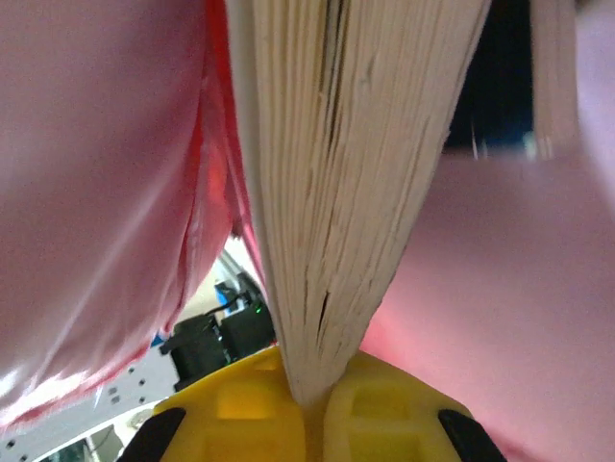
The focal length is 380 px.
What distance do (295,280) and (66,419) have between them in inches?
17.22

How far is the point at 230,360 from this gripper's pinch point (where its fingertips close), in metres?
0.441

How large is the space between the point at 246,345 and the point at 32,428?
0.236 m

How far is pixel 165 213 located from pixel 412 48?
0.471 ft

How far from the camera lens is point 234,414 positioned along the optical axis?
0.072 meters

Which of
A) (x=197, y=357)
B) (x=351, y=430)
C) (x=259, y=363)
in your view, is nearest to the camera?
(x=351, y=430)

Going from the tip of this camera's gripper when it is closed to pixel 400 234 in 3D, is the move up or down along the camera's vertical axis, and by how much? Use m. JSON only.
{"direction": "up", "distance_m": 0.033}

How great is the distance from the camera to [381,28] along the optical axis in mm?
55

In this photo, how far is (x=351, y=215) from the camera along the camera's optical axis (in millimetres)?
65

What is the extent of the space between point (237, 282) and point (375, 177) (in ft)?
1.836

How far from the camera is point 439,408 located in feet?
0.208

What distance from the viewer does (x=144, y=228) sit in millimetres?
161

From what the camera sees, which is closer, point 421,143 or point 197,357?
point 421,143

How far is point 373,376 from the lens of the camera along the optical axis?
2.94 inches

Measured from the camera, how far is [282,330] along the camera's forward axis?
7.0 centimetres

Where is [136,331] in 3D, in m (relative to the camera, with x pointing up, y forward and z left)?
(-0.048, 0.175, 0.078)

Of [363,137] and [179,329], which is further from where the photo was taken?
[179,329]

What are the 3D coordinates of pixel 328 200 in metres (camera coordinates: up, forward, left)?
(0.005, 0.063, -0.004)

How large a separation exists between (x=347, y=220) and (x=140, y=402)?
44.2cm

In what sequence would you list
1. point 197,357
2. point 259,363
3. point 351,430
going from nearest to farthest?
point 351,430, point 259,363, point 197,357

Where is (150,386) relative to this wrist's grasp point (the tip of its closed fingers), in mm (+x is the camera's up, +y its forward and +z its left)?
(-143, 328, 175)

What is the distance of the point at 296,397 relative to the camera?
6.8 cm

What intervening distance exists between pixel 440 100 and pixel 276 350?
2.40 inches

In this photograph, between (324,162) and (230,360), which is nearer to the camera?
(324,162)

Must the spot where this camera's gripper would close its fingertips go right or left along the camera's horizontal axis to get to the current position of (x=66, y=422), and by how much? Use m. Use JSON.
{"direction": "left", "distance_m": 0.244}

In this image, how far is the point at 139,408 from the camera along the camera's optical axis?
0.416 meters

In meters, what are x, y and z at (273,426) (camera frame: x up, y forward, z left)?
(-0.031, 0.059, 0.005)
